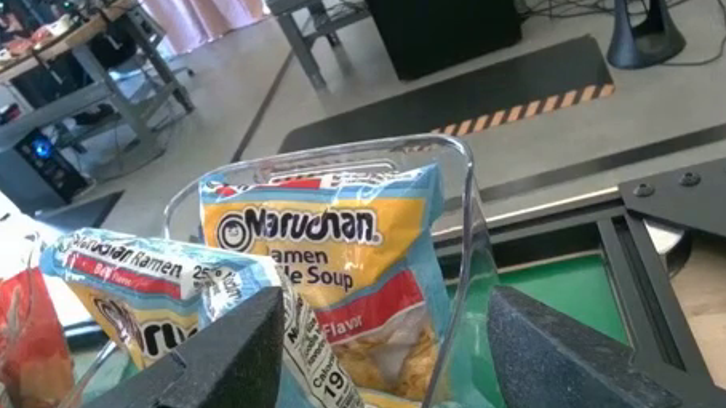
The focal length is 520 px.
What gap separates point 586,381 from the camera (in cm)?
7.2

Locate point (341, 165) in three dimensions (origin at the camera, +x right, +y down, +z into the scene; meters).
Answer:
(-0.010, -0.018, 0.247)

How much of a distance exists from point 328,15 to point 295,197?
3.452 meters

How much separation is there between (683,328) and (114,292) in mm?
217

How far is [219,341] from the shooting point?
0.251 ft

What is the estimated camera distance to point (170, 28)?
469.9cm

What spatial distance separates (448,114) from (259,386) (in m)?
2.232

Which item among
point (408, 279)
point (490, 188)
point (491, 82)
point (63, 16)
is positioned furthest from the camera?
point (63, 16)

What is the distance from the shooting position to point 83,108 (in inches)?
136.97

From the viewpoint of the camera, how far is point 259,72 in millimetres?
4033

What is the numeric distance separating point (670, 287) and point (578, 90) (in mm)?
1925

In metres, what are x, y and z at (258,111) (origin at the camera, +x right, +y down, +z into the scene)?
(-0.682, -0.601, 3.385)

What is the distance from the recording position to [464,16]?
8.330 ft

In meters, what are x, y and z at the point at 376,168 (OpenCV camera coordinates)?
(0.006, -0.016, 0.235)

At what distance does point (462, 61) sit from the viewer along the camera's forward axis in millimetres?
2633

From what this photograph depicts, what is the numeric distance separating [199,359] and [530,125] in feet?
6.545

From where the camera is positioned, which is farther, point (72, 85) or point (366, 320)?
point (72, 85)

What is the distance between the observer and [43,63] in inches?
120.64

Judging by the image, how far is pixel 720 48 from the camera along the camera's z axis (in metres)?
1.815

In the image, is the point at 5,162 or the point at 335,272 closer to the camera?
the point at 335,272

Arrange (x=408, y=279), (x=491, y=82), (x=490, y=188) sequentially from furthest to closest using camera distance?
1. (x=491, y=82)
2. (x=490, y=188)
3. (x=408, y=279)

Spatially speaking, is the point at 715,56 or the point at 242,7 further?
the point at 242,7

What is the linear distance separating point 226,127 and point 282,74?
0.589 meters
